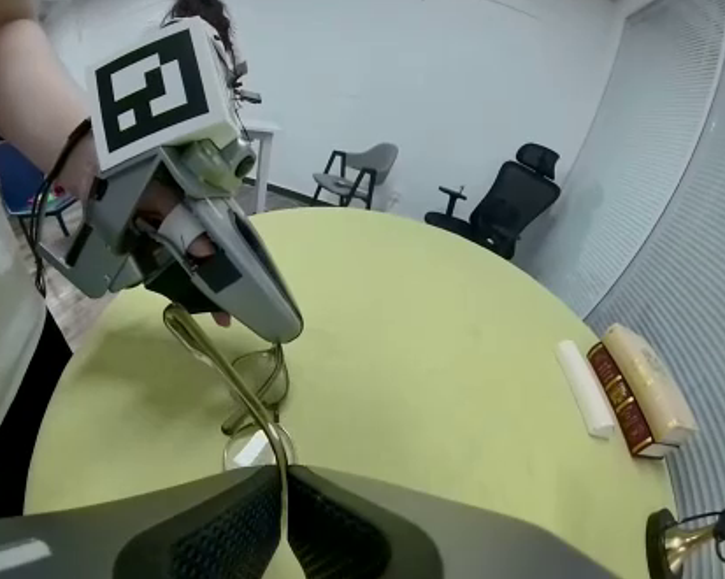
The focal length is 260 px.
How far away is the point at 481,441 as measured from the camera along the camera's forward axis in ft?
0.776

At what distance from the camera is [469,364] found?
322 mm

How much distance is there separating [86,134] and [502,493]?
1.373 ft

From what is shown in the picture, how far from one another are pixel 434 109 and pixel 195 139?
2.348 meters

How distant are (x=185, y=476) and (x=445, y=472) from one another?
0.206 m

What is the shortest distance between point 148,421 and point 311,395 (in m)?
0.135

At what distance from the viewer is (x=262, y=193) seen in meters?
1.600

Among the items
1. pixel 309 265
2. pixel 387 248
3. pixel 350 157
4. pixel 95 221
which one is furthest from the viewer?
pixel 350 157

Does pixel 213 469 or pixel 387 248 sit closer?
pixel 213 469

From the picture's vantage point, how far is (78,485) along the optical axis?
0.253ft

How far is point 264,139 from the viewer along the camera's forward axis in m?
1.410

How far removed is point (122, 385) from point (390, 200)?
2.439 meters

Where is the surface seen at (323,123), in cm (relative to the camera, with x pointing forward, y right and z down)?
(222.0, -27.3, -148.8)

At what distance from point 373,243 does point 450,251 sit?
202 millimetres

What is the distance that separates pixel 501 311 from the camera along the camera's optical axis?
1.537ft

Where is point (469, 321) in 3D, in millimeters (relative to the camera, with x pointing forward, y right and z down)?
(398, 160, 45)

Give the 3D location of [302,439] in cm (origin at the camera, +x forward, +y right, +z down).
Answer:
(17.7, -4.1, 11.4)

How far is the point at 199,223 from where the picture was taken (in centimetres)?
11.3

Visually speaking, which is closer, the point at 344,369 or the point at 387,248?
the point at 344,369

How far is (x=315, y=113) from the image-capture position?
7.192ft

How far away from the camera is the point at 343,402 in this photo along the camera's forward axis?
21.7 centimetres

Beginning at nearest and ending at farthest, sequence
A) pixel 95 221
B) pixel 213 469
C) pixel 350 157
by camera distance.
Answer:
pixel 95 221 < pixel 213 469 < pixel 350 157

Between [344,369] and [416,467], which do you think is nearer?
[416,467]
